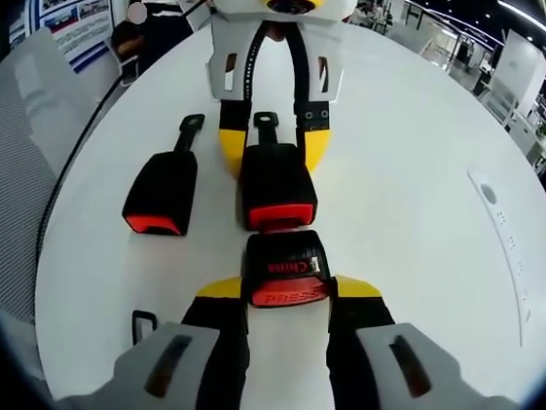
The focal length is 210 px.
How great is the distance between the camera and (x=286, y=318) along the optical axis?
0.399 ft

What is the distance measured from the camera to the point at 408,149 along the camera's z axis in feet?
0.731

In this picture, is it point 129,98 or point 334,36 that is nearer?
point 334,36

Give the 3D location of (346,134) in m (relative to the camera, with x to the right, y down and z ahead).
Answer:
(0.089, -0.084, 0.227)

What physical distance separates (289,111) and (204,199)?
161 mm

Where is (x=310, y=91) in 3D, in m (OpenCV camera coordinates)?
(0.027, -0.083, 0.132)

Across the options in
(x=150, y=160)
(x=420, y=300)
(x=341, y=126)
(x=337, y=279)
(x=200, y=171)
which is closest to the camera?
(x=337, y=279)

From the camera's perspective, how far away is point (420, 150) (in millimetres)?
225

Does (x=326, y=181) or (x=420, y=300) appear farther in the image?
(x=326, y=181)

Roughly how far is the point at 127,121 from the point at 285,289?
321 mm

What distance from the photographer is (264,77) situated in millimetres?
316

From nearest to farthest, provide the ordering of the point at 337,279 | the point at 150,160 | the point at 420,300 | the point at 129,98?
the point at 337,279 < the point at 420,300 < the point at 150,160 < the point at 129,98

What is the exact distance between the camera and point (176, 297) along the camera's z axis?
124 millimetres

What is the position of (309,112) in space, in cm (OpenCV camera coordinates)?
(2.7, -6.9, 14.2)

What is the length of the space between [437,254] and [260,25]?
0.241 metres

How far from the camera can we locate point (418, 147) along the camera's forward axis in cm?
22.8

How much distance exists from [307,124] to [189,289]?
149 mm

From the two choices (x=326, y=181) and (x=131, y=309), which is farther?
(x=326, y=181)

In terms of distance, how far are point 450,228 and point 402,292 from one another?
0.336ft

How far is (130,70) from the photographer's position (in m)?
1.374

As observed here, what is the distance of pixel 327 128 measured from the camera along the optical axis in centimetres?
15.1

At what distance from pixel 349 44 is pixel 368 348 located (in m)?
0.814

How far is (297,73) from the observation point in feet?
0.438
